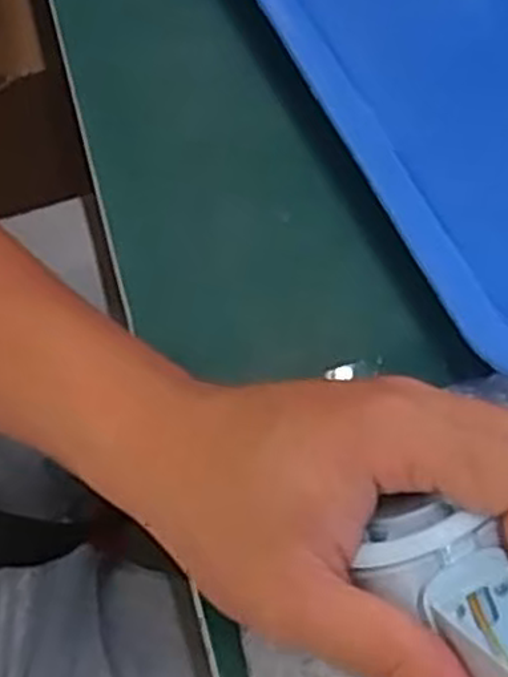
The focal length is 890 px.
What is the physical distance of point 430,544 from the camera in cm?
24.6

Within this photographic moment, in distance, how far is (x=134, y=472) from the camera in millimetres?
275

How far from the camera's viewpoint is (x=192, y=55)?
1.216 feet

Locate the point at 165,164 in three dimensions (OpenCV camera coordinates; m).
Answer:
(-0.037, -0.075, 0.375)

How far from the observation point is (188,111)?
0.37m

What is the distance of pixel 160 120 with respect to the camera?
379mm

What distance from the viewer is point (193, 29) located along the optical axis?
0.37m

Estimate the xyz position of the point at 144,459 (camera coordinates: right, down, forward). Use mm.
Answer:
(-32, 34, 273)

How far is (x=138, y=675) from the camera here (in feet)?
1.54

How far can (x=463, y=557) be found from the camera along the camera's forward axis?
0.24 meters

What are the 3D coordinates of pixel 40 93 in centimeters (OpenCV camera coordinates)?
(-18.3, -21.3, 76.0)

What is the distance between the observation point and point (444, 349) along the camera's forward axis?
13.02 inches

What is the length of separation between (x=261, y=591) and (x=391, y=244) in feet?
0.45
